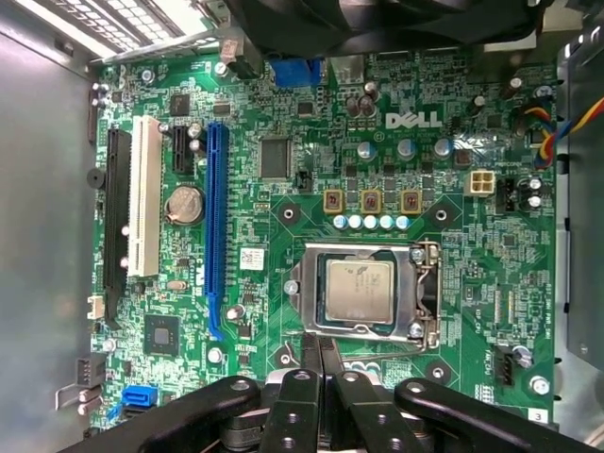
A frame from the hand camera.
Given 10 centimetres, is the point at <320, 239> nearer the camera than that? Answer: No.
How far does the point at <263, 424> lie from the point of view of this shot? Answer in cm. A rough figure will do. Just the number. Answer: 10
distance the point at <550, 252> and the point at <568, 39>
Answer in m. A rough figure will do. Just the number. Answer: 0.09
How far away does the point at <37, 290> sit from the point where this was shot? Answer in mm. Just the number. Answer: 193
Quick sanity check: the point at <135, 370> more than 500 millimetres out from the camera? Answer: No.
